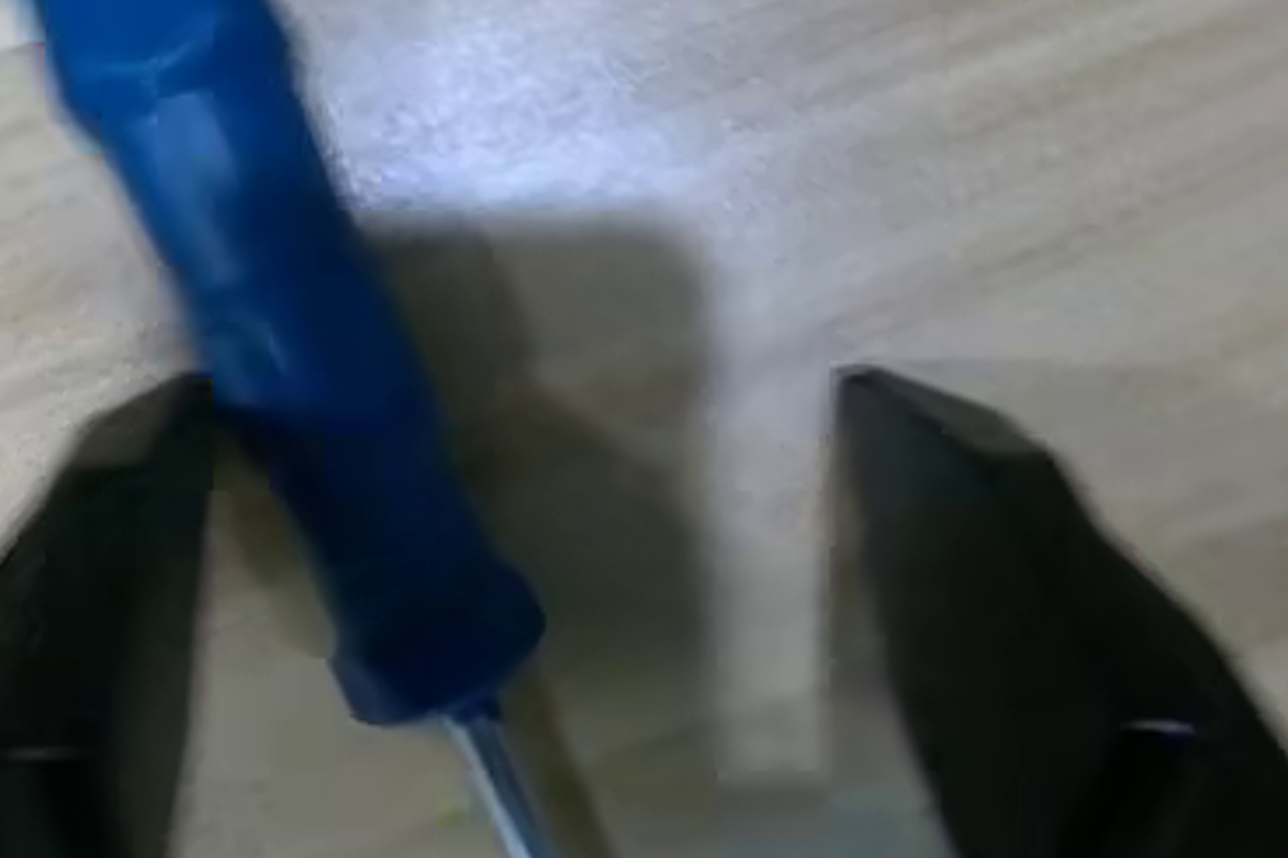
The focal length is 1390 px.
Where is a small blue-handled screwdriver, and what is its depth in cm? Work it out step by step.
Location: (169, 47)
Edge pixels: (203, 365), (380, 281)
Size in the image = sqrt((380 - 203)^2 + (365 - 281)^2) = 196 px
Real size ≈ 1.7 cm
Depth = focal length * real size / size in the image = 1390 * 1.7 / 196 = 12.1 cm
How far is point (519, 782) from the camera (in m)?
0.125
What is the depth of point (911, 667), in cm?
10.8
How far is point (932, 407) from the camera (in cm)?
11.0
